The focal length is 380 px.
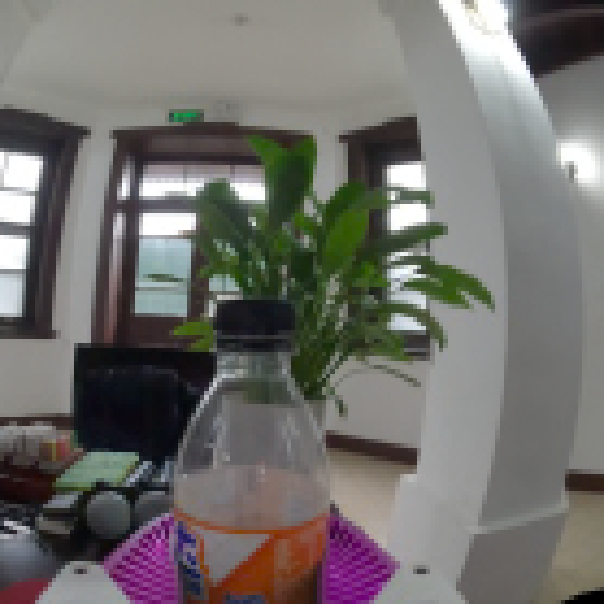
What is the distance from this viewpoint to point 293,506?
3.55 inches

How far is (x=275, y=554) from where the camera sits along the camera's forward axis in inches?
3.37

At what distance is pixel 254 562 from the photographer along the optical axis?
8.4cm

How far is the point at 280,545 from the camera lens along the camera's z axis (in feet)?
0.283

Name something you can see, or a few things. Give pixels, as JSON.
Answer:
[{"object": "large plant", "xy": [315, 267]}, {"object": "clear bottle", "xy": [249, 519]}]

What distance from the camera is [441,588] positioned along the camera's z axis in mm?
72

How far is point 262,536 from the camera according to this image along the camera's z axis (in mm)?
85
